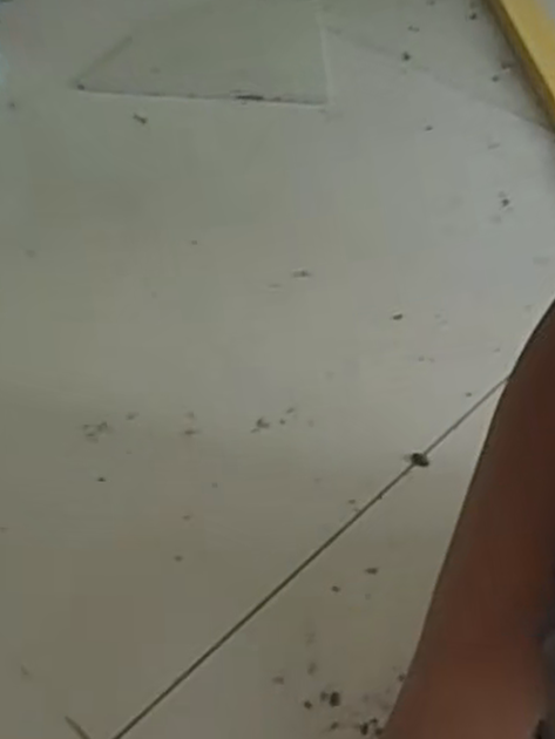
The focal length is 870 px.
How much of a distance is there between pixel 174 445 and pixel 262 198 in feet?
1.070

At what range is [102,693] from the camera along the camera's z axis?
487 mm

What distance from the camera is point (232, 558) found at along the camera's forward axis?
0.565m

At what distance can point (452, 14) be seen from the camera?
1.201 metres

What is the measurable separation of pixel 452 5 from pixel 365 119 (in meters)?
0.356

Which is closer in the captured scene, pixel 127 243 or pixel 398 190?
pixel 127 243

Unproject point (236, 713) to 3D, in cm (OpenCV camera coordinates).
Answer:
(-2.4, 19.9, 49.3)

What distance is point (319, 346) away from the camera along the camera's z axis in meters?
0.713

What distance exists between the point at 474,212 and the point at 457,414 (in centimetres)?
28.2

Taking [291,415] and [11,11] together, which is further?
[11,11]

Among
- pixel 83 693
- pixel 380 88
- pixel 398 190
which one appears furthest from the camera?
pixel 380 88

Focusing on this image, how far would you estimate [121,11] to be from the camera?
111.7 centimetres

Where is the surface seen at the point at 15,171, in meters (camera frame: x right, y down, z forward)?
(-0.261, -0.196, 0.859)

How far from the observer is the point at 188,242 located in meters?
0.790

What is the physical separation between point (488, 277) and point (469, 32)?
1.648ft

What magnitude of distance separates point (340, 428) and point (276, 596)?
152mm

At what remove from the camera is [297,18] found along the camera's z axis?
114.4 cm

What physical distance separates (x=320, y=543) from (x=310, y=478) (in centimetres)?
5.7

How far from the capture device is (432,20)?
1.187m

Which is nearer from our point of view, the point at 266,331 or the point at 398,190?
the point at 266,331

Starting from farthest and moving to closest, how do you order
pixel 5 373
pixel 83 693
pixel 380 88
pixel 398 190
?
pixel 380 88
pixel 398 190
pixel 5 373
pixel 83 693

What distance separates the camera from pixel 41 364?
2.264 feet

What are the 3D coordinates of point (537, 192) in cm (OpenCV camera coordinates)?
(26.0, -17.6, 91.5)
